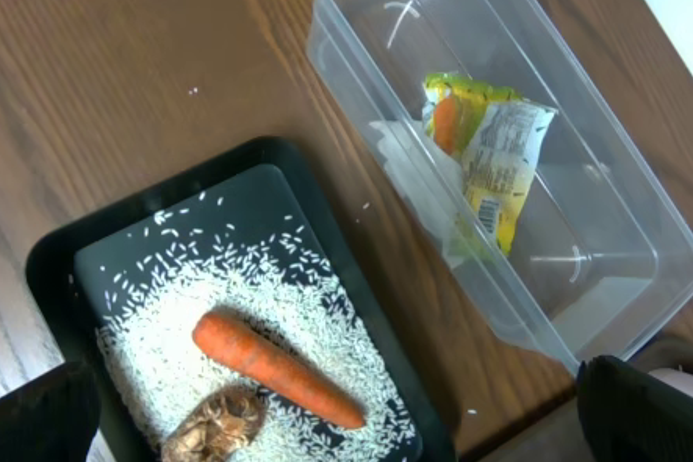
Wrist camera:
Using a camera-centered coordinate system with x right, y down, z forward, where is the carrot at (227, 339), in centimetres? (-7.3, 8.7, 33.2)
